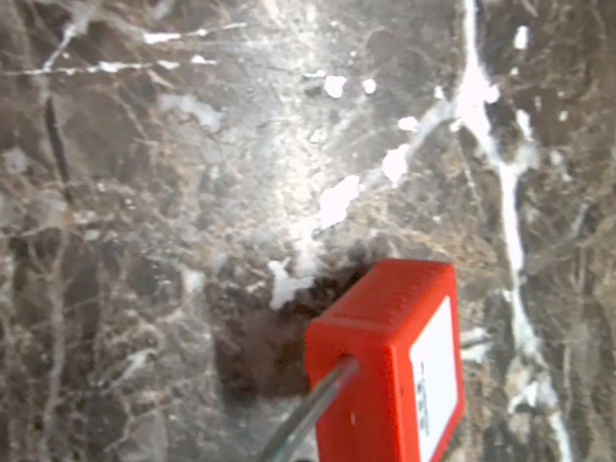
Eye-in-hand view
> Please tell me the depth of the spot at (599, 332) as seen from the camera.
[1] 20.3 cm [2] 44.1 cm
1
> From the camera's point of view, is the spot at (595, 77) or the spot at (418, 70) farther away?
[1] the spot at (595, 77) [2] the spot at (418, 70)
1
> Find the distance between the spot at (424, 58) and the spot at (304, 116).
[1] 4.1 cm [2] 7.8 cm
1
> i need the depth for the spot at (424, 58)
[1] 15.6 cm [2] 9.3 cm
1
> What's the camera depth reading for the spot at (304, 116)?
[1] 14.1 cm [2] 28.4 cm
1
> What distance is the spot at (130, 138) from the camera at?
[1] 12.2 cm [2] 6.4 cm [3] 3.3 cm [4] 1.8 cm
1
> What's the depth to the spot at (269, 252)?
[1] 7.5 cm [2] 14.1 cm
2
